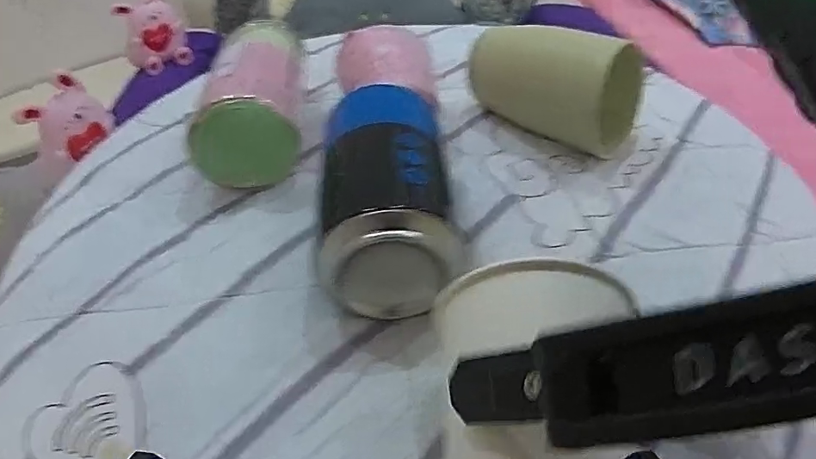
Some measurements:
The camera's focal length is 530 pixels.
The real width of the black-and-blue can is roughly 5.4 cm.
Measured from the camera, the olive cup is 27.9 cm away.
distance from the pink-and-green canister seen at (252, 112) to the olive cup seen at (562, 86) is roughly 17.6 cm
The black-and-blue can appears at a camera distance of 19.9 cm.
